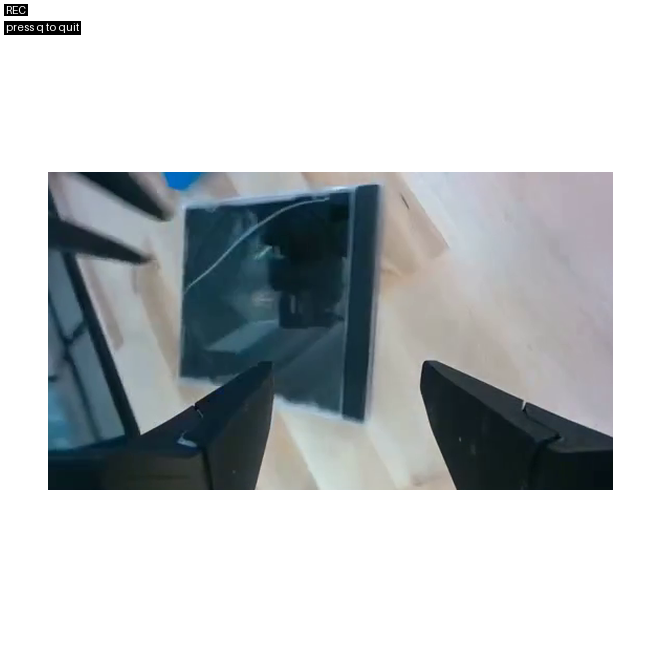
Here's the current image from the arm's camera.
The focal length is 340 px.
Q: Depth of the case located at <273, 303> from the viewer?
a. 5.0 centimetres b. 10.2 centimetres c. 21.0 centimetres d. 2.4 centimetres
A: c
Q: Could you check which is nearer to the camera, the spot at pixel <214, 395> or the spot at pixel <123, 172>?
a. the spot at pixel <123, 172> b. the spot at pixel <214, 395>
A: b
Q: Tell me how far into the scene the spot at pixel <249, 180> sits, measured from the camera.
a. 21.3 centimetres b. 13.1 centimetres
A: a
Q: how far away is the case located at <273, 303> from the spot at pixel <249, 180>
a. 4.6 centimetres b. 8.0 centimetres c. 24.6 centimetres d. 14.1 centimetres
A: b
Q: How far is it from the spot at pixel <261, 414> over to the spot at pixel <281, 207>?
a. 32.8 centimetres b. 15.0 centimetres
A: b
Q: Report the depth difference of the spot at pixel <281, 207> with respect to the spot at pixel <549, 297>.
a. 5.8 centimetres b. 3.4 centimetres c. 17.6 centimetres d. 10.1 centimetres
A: a
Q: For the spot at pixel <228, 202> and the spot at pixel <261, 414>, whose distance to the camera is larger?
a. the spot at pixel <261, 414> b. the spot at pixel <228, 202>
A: b
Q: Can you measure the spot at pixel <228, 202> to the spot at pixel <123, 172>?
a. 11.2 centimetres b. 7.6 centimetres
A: b
